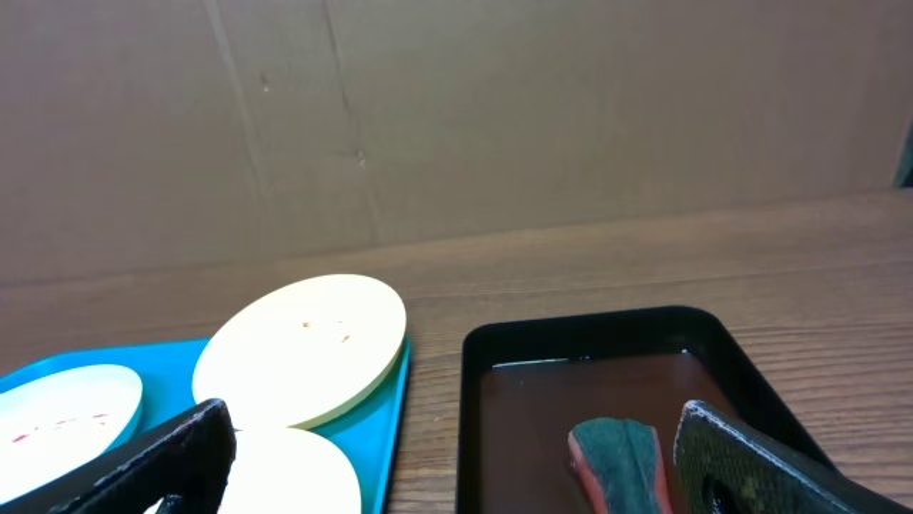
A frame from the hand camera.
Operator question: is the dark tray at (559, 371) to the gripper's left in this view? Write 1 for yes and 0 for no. 0
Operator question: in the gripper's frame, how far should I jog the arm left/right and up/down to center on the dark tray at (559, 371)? 0.083 m to the right / 0.163 m down
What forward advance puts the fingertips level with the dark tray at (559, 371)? 0.222 m
